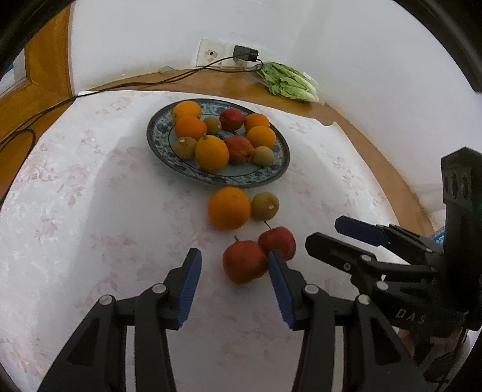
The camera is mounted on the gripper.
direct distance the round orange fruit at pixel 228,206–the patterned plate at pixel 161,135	4.9 inches.
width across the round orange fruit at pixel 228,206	1.3 inches.
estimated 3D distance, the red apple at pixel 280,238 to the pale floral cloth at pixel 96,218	6.0 inches.
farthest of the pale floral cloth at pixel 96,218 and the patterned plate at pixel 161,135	The patterned plate.
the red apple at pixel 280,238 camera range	5.1 inches.
